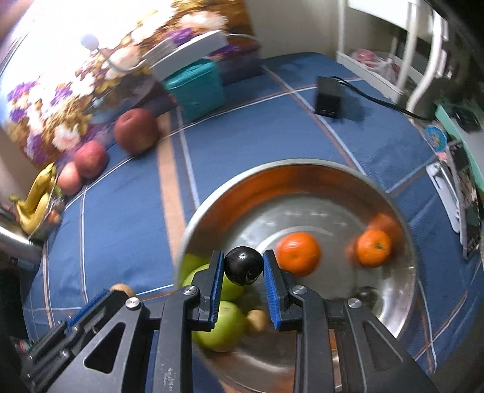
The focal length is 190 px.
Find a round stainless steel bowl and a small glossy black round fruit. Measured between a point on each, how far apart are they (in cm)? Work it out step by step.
Round stainless steel bowl: at (326, 199), depth ~ 18.1 cm
Small glossy black round fruit: at (242, 262), depth ~ 11.1 cm
Difference across the image ~ 9.9 cm
Depth difference = 18.1 - 11.1 = 7.0 cm
Total distance = sqrt(difference across the image**2 + depth difference**2) = sqrt(9.9**2 + 7.0**2) = 12.1 cm
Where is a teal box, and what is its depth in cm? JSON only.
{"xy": [195, 86], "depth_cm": 22.2}
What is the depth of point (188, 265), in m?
0.16
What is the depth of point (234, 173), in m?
0.22
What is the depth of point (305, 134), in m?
0.22
